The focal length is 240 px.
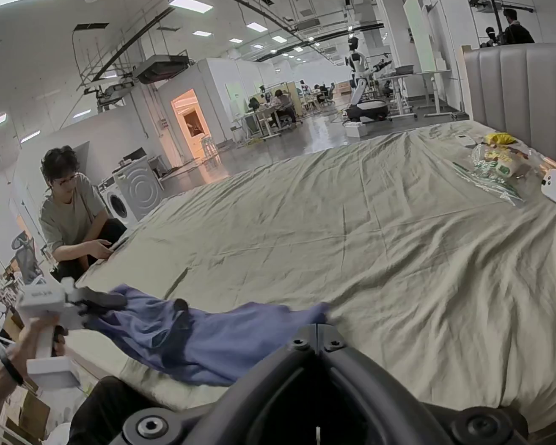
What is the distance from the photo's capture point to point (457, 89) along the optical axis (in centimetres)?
243.0

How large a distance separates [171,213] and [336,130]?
11.521 feet

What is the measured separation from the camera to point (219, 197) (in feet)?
3.443

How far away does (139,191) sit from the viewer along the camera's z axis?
2.667 m

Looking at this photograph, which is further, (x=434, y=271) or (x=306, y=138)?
(x=306, y=138)

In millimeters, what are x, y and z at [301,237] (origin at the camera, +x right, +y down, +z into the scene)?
(51, 34, 537)

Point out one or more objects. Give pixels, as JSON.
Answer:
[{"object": "person", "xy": [73, 217]}, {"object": "shirt", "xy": [197, 340]}]

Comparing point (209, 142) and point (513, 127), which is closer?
point (513, 127)

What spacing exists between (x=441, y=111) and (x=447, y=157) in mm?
3470

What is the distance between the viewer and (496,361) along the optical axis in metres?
0.160

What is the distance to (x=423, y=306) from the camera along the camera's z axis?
273 mm

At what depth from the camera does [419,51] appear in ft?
9.707

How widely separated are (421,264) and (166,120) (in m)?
8.757

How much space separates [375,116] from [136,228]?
12.242ft

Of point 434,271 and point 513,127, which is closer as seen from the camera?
point 434,271

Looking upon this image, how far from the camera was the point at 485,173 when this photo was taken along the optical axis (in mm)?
427

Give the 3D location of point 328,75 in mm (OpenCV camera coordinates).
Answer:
(1403, -4561, 6399)

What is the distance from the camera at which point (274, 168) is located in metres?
1.148
